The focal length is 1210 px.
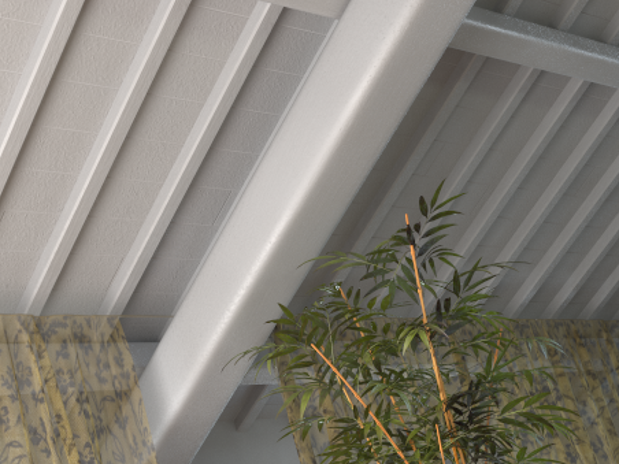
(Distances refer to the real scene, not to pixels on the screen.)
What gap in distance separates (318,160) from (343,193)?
0.24 metres

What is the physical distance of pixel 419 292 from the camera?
476cm

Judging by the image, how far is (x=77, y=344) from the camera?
34.3 feet

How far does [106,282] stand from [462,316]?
1.65m

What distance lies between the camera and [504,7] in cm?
557

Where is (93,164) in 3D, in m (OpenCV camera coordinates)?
(-0.86, -0.26, 4.84)

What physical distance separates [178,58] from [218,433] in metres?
2.57

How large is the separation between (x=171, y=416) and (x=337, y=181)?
1347mm

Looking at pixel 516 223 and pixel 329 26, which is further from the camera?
pixel 516 223

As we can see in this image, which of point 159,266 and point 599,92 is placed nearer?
point 159,266

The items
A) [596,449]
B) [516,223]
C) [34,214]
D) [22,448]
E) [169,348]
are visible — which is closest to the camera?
[34,214]

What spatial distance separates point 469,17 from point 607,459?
24.3ft

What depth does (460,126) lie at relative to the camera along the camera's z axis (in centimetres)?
608

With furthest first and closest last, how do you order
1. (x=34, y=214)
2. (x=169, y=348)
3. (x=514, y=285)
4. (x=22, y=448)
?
(x=22, y=448), (x=514, y=285), (x=169, y=348), (x=34, y=214)

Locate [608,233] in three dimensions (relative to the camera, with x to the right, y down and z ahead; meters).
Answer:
(1.84, 0.01, 7.57)

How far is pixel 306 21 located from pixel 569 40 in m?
1.43

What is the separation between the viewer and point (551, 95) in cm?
632

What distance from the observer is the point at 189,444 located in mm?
5566

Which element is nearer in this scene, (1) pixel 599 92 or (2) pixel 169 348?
(2) pixel 169 348

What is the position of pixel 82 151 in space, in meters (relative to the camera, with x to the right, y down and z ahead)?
(-0.90, -0.32, 4.84)

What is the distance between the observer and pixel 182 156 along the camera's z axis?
5.13m

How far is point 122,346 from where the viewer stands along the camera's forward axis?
34.3 feet

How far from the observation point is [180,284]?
5.71 m
